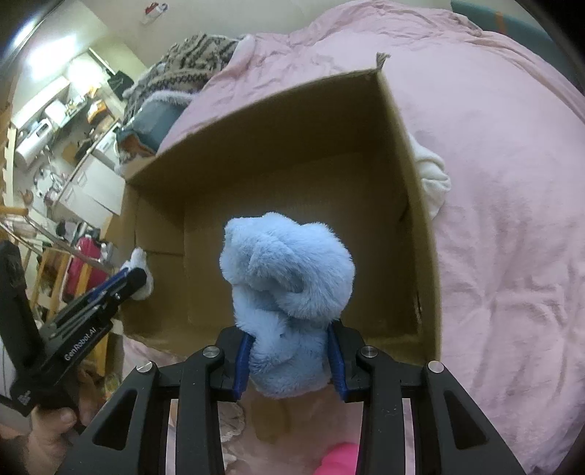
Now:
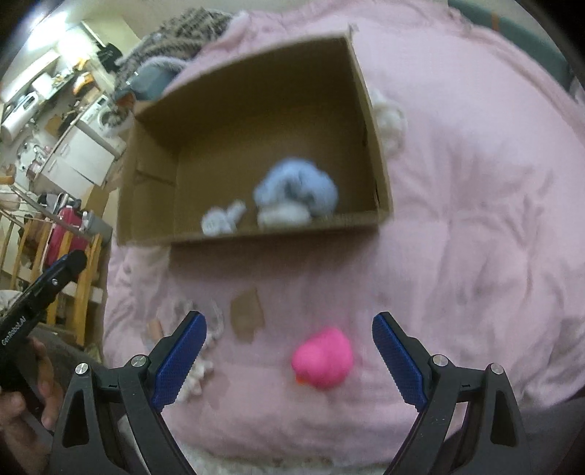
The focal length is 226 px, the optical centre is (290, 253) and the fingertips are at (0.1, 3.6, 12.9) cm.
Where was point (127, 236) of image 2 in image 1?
[131, 328]
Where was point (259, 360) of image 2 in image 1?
[281, 458]
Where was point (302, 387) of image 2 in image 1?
out of view
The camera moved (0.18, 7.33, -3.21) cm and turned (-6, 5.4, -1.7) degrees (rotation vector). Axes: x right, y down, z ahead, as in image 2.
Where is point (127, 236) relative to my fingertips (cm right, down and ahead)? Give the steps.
In image 1: (131, 328)
Lens distortion: too large to triangulate
Estimated depth ~ 21.9 cm
Right of the camera ~ -19.7 cm
Down from the camera ~ -2.0 cm
Offset = (right, down, depth) - fingertips = (-19.7, -2.0, 21.9) - (0.1, 3.6, 12.9) = (-19.8, -5.6, 9.0) cm
Between the fingers? no
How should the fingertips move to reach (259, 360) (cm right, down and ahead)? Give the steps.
In image 1: (281, 458)
Lens distortion: too large to triangulate
Estimated depth ~ 19.2 cm
Right of the camera ~ -2.9 cm
Down from the camera ~ 10.0 cm
Offset = (right, down, depth) - fingertips = (-2.9, 10.0, 19.2) - (0.1, 3.6, 12.9) = (-3.0, 6.4, 6.3) cm
Between the fingers? no
